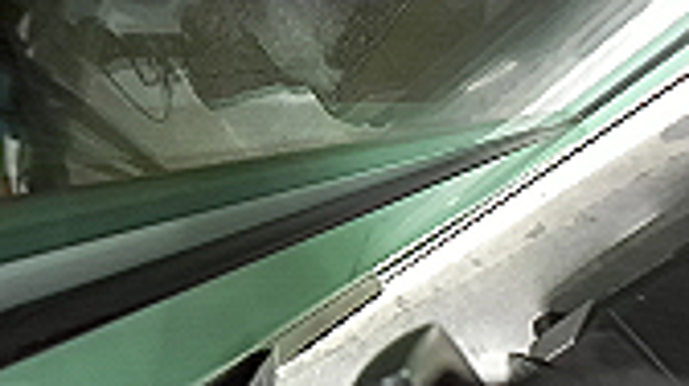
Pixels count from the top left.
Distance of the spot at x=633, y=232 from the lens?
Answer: 34.9 in.
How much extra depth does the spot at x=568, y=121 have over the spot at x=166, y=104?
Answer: 20.0 in.
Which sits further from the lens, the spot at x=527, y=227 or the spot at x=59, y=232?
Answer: The spot at x=527, y=227.
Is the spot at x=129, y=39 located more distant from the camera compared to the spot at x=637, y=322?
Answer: No.
